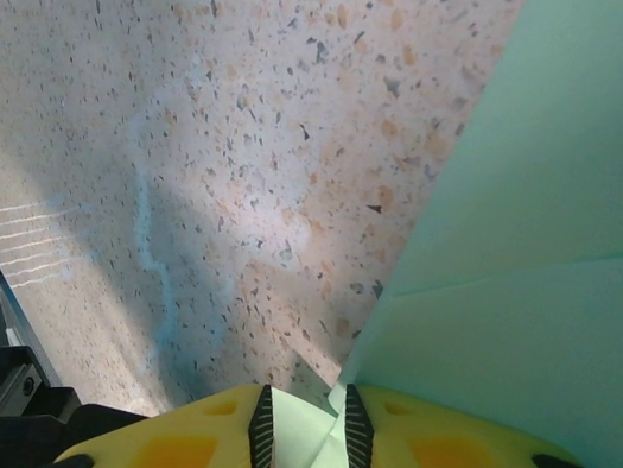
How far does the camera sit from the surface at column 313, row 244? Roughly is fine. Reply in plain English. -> Depth: 97 mm.
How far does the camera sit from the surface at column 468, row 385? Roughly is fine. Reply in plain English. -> Depth: 74 mm.
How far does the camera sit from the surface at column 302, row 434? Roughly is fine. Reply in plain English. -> Depth: 115 mm.
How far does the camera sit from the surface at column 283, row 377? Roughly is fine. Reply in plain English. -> Depth: 118 mm.
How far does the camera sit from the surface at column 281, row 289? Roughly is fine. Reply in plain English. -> Depth: 109 mm.
